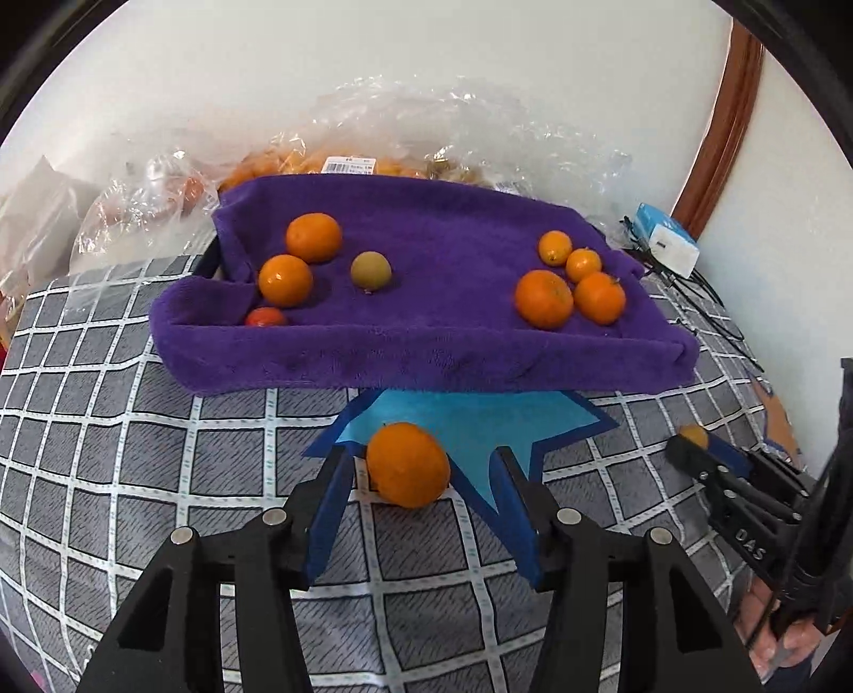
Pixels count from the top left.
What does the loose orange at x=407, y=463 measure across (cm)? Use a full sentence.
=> The real-world width of the loose orange at x=407, y=463 is close to 3.5 cm.
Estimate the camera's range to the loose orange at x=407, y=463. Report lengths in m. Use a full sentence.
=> The range from the camera to the loose orange at x=407, y=463 is 0.118 m.
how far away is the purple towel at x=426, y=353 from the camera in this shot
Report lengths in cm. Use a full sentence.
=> In camera coordinates, the purple towel at x=426, y=353 has a depth of 14.6 cm.
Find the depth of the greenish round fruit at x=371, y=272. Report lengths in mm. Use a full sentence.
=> The z-distance from the camera to the greenish round fruit at x=371, y=272 is 191 mm.
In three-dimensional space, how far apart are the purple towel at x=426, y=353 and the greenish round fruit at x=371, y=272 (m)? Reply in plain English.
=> Straight-line distance, the purple towel at x=426, y=353 to the greenish round fruit at x=371, y=272: 0.076 m.
